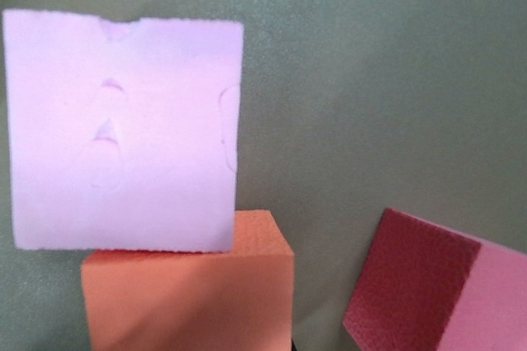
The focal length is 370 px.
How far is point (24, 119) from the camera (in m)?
0.095
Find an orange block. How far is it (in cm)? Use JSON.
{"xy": [190, 329], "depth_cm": 10.6}
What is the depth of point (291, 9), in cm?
14.9
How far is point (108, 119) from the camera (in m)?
0.096
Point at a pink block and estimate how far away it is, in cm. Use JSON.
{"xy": [123, 108], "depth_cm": 9.6}
